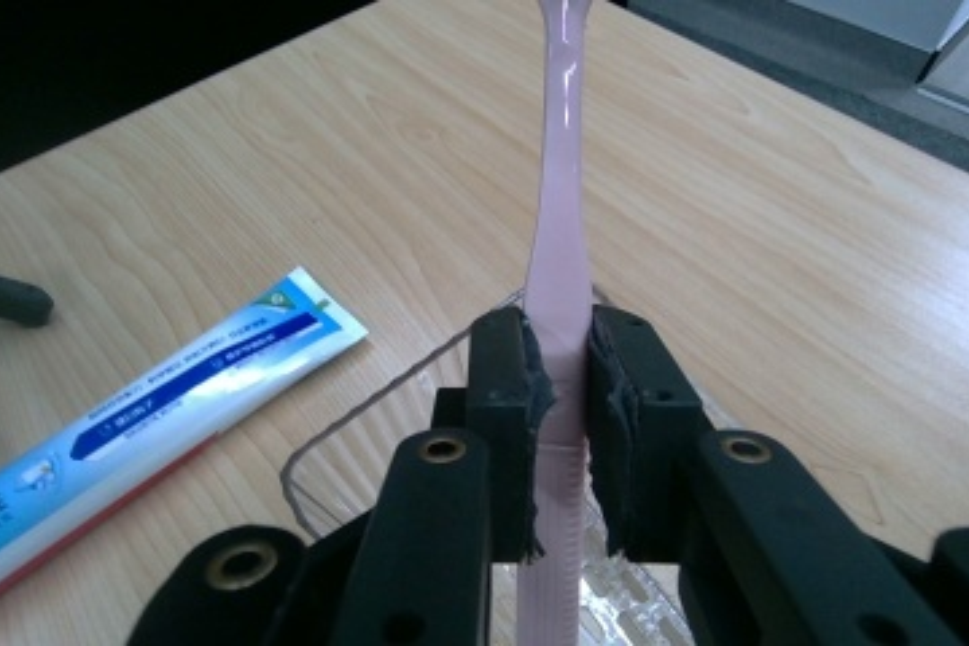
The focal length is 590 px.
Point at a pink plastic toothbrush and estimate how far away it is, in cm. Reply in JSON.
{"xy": [555, 477], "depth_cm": 9.7}
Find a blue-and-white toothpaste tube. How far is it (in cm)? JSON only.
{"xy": [28, 510], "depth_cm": 21.4}
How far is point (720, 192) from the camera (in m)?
0.328
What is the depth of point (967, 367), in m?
0.260
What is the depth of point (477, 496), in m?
0.064
